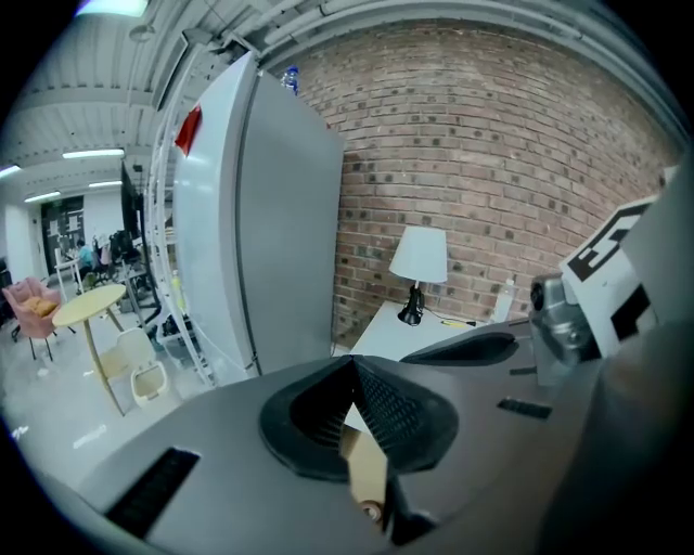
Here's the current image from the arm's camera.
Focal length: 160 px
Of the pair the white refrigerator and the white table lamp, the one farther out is the white table lamp.
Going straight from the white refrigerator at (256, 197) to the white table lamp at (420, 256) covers 51.0 cm.
